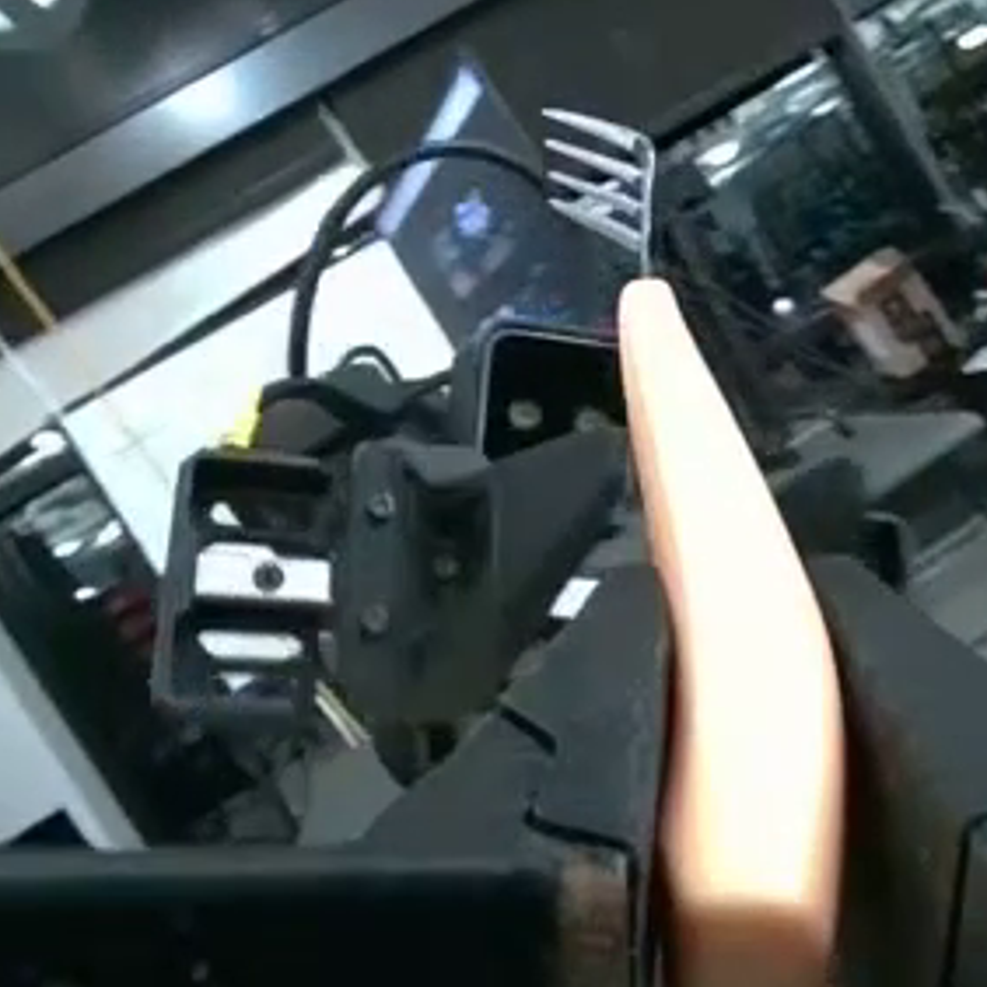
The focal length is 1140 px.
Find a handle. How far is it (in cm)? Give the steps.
Position in the image: (726, 656)
Endpoints: (673, 664), (830, 651)
Apparent span = sqrt((830 - 673)^2 + (664 - 651)^2) = 158 px
Physical span ≈ 1.2 cm
Distance from the camera = focal length * physical span / apparent span = 1140 * 1.2 / 158 = 8.7 cm
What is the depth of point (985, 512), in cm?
342.1
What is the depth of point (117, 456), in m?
3.221
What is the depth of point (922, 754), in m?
0.068
